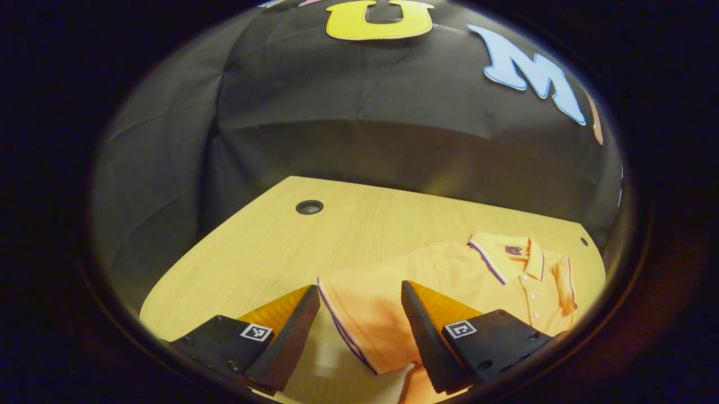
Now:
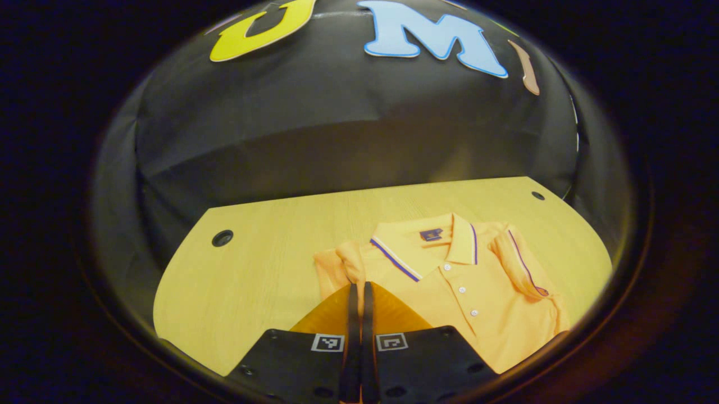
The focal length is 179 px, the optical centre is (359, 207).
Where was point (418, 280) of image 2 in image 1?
[504, 283]
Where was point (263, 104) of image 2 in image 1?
[387, 92]
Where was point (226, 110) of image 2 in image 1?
[343, 85]
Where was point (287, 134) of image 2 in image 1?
[405, 127]
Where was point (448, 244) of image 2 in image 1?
[525, 261]
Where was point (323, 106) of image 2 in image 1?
[445, 112]
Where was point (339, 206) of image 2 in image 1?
[437, 208]
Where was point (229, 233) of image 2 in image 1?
[317, 204]
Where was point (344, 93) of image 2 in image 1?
[464, 106]
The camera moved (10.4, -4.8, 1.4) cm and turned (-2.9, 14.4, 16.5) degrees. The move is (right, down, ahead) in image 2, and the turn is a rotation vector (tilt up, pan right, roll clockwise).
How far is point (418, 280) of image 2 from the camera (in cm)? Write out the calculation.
Match in image 1: (504, 283)
Lens distortion: too large to triangulate
Depth by eye ≈ 20.2 cm
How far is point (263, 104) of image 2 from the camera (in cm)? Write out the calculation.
Match in image 1: (387, 92)
Lens distortion: too large to triangulate
Depth by eye ≈ 28.7 cm
